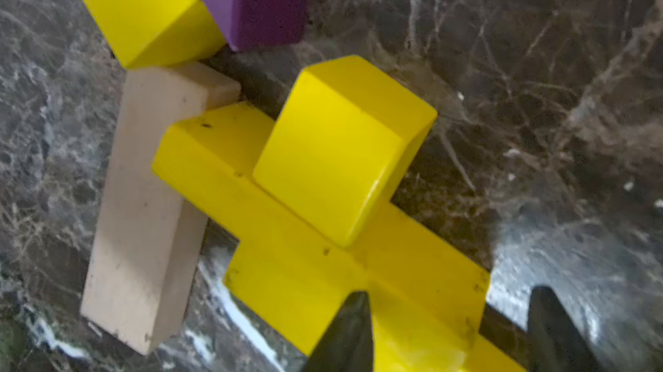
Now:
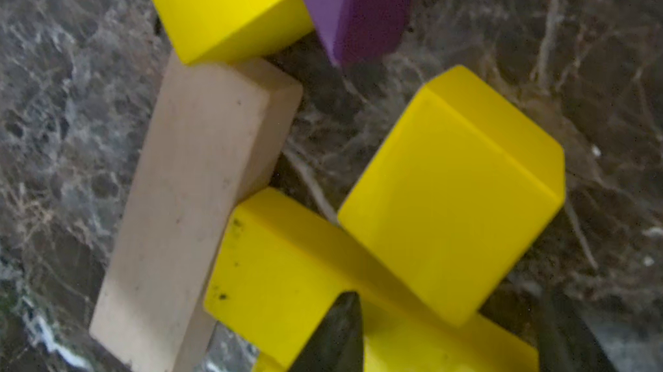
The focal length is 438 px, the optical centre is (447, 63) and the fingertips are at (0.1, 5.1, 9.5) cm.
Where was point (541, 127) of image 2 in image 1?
[409, 86]
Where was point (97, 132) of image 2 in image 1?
[73, 147]
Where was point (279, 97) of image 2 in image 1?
[218, 93]
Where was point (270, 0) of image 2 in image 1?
[181, 9]
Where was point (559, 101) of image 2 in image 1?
[428, 61]
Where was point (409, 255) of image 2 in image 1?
[306, 201]
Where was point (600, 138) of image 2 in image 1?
[462, 85]
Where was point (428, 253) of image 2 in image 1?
[319, 198]
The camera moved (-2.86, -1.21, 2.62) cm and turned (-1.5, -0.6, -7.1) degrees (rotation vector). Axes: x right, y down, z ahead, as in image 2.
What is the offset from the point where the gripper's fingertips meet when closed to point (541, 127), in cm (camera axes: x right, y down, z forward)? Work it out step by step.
Same point in image 1: (409, 86)
Lens distortion: small
Without the rotation = (409, 86) rotated by (1.5, 0.6, 7.1) degrees = (412, 70)
Parallax in x = 412 - 541 = -129 px
Pixels from centre = 412 - 447 = -35 px
Depth = (focal length * move right - pixels from centre * move ahead) / parallax = (438 * (-2.86) - (-35) * 2.62) / (-129) = (-1252.68 - (-91.7)) / (-129) = -1160.98 / (-129) = 9.0 cm
Right of the camera = (x - centre x) * depth / focal length = (541 - 447) * 9.0 / 438 = 1.9 cm
Down from the camera = (y - centre y) * depth / focal length = (127 - 63) * 9.0 / 438 = 1.3 cm
From the fingertips = (right, down, depth) - fingertips = (1.9, 1.3, 9.0) - (0.1, 5.1, 9.5) = (1.8, -3.8, -0.5) cm
Would the fingertips close on that exact spot? no
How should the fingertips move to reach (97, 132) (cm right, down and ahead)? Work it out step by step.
Same point in image 1: (73, 147)
Lens distortion: small
Without the rotation = (73, 147) rotated by (1.5, 0.6, 7.1) degrees = (75, 89)
Parallax in y = 89 - 132 = -43 px
Pixels from centre = 89 - 63 = 26 px
Depth = (focal length * move down - pixels from centre * move ahead) / parallax = (438 * (-1.21) - 26 * 2.62) / (-43) = (-529.98 - 68.12) / (-43) = -598.1 / (-43) = 13.9 cm
Right of the camera = (x - centre x) * depth / focal length = (97 - 447) * 13.9 / 438 = -11.1 cm
Down from the camera = (y - centre y) * depth / focal length = (132 - 63) * 13.9 / 438 = 2.2 cm
From the fingertips = (right, down, depth) - fingertips = (-11.1, 2.2, 13.9) - (0.1, 5.1, 9.5) = (-11.2, -2.9, 4.4) cm
Would the fingertips close on that exact spot? no
